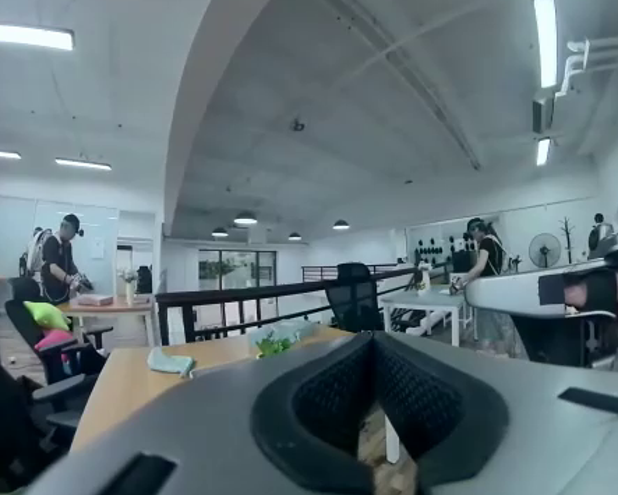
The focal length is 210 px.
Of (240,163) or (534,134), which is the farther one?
(240,163)

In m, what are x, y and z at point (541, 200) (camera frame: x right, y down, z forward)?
(5.394, -1.065, 2.968)

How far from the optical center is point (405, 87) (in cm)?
233.2

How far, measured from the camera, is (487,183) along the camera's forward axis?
4150 millimetres

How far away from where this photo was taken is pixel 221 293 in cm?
134.0

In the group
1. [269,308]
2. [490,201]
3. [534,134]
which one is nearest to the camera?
[534,134]

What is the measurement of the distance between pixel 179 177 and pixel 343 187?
16.937 feet

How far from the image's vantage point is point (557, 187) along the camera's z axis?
260.3 cm

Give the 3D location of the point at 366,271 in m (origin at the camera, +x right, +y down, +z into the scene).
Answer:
(0.510, 0.221, 1.859)

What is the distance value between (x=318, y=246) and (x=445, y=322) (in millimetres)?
5619

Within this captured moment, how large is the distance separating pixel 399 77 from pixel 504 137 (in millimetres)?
2932

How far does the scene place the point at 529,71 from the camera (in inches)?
47.48

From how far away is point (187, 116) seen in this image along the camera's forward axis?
1.33 metres

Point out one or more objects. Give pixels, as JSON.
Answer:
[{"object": "plant", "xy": [276, 342]}]

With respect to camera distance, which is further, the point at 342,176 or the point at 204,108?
the point at 342,176

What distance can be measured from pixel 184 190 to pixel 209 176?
1359mm

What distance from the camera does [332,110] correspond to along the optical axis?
310.6cm

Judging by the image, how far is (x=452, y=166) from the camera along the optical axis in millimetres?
4571
